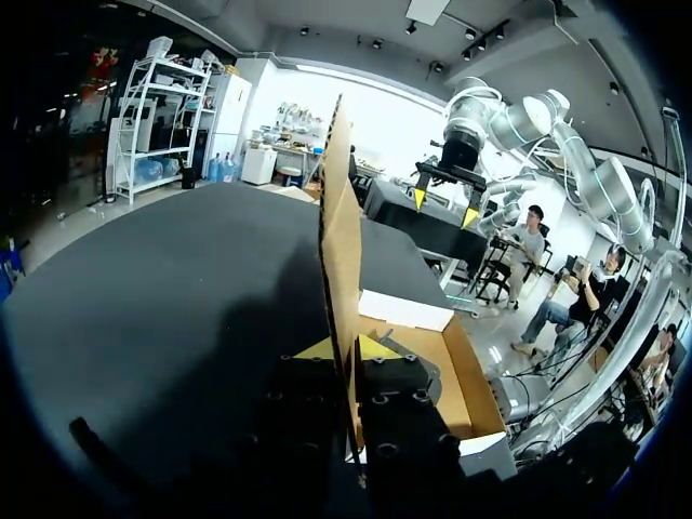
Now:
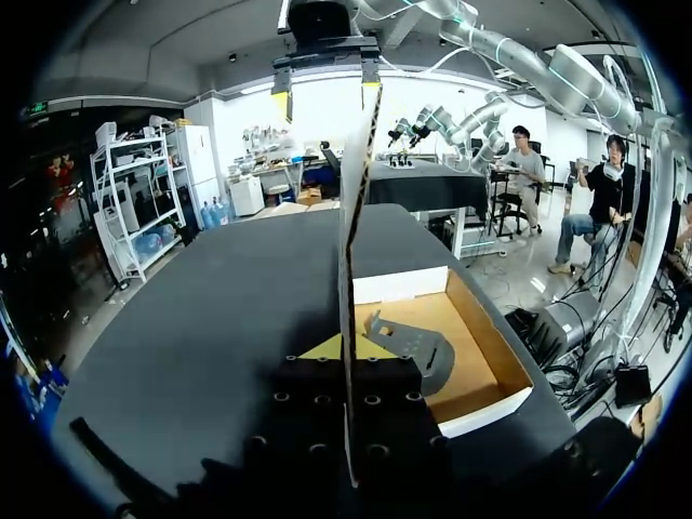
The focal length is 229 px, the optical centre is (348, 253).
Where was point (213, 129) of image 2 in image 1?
[255, 88]
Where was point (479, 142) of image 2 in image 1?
[495, 206]
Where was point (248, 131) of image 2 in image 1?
[285, 105]
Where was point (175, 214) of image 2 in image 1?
[186, 153]
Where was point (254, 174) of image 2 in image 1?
[274, 148]
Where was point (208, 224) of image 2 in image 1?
[211, 175]
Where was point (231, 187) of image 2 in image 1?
[248, 151]
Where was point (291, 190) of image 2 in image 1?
[301, 177]
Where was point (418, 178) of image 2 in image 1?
[429, 217]
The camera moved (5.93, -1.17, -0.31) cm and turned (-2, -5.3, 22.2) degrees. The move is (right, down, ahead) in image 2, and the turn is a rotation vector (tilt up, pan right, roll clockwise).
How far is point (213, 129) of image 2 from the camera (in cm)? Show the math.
Same point in image 1: (255, 88)
Lens distortion: too large to triangulate
Depth ≈ 360.9 cm
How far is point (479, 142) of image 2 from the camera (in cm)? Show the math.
Same point in image 1: (495, 206)
Lens distortion: too large to triangulate
Depth ≈ 179.6 cm
